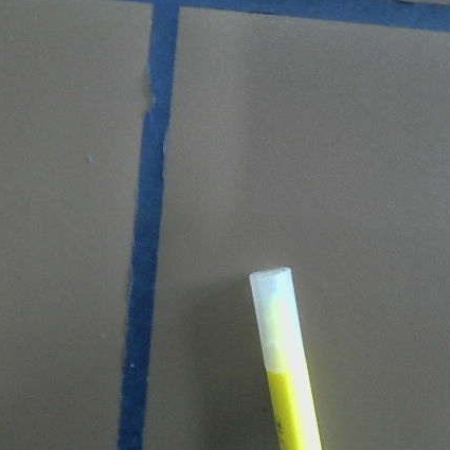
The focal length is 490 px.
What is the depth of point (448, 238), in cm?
19.0
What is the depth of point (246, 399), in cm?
19.1
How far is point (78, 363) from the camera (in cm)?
18.9
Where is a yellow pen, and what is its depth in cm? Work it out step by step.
Pixel: (272, 289)
Endpoints: (266, 369), (305, 362)
Apparent span = sqrt((305 - 266)^2 + (369 - 362)^2) = 40 px
True span: about 1.4 cm
Depth = focal length * true span / apparent span = 490 * 1.4 / 40 = 17.1 cm
